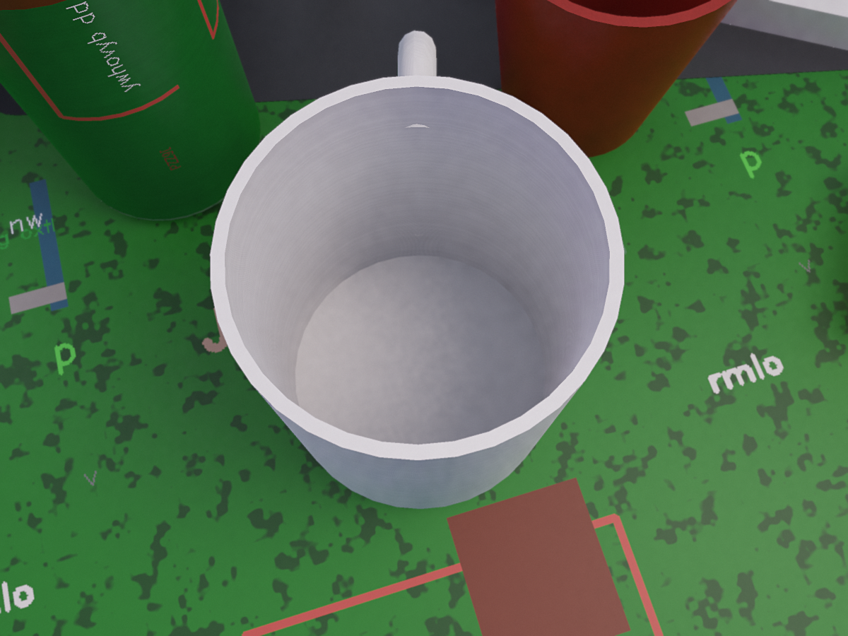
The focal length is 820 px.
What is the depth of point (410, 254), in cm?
27.9
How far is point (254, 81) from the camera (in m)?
0.306
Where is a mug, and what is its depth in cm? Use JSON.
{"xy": [417, 280], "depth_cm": 27.7}
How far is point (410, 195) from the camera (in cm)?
23.7
